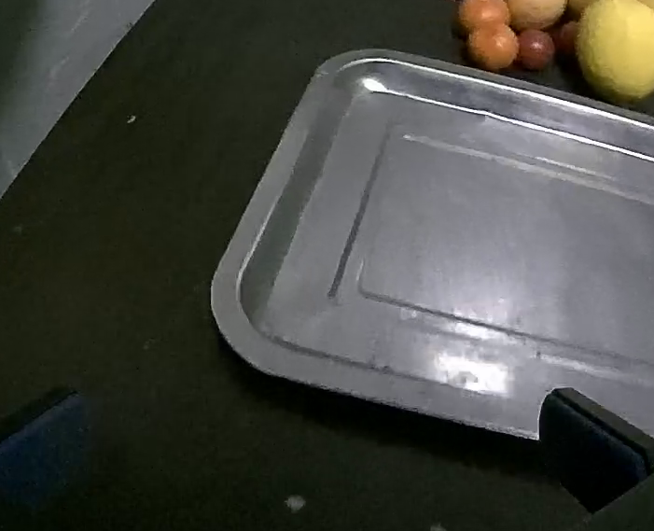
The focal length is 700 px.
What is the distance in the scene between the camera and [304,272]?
287 mm

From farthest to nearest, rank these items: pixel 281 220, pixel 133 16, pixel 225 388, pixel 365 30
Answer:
pixel 133 16, pixel 365 30, pixel 281 220, pixel 225 388

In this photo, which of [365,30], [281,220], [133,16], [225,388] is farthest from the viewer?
[133,16]

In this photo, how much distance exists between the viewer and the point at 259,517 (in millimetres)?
225

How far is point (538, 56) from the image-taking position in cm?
38.7

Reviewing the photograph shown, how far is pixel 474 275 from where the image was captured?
29.2 centimetres

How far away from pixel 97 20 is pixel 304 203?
0.319 meters

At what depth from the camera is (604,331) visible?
276 millimetres

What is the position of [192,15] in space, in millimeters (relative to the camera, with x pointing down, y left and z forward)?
(-152, 81, 413)

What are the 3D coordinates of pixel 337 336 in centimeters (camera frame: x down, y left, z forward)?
(2.7, -0.4, 26.9)

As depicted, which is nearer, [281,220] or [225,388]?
[225,388]

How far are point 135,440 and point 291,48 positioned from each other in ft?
0.800

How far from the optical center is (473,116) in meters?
0.361

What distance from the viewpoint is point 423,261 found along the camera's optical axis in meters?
0.295

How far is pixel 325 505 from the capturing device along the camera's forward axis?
0.230 meters

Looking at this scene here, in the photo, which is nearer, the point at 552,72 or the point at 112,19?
the point at 552,72

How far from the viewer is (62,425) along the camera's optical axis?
0.126 metres

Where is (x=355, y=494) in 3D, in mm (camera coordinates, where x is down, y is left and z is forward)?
(77, -10, 233)

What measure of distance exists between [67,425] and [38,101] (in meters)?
0.552

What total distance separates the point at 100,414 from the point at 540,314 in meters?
0.174

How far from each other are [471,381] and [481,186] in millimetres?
106

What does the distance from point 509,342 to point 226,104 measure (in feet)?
0.613

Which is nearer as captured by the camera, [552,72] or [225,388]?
[225,388]
